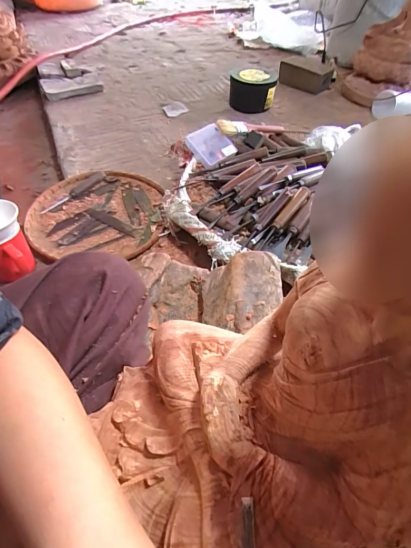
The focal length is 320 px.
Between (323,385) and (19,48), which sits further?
(19,48)

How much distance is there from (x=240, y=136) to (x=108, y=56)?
3.572 feet

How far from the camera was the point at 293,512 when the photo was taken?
0.171 metres

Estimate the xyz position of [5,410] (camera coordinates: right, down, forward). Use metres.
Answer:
(-0.123, 0.084, 0.195)

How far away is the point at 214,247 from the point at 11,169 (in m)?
0.718

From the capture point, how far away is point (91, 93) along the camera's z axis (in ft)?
3.723

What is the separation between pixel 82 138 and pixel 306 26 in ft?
3.377

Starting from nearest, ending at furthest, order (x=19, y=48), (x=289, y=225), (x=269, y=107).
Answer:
(x=289, y=225), (x=269, y=107), (x=19, y=48)

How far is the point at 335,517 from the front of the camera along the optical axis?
0.544 feet

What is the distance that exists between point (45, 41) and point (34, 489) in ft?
7.292

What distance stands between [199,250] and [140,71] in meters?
1.058

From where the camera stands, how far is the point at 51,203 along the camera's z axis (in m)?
0.710

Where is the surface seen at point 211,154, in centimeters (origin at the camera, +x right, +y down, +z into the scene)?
(1.3, -26.6, 70.4)

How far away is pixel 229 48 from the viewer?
1425 mm

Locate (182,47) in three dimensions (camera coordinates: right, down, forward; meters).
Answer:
(-0.110, -1.061, 1.487)

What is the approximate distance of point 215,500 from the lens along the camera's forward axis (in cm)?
18.6

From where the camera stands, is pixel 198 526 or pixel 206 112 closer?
pixel 198 526

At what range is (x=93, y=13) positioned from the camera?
198.3 centimetres

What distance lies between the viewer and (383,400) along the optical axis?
0.460ft

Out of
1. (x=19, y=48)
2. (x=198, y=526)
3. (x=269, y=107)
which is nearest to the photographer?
(x=198, y=526)

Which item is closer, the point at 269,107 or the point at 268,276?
the point at 268,276

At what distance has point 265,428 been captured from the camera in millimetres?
213

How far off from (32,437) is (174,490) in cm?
10.2
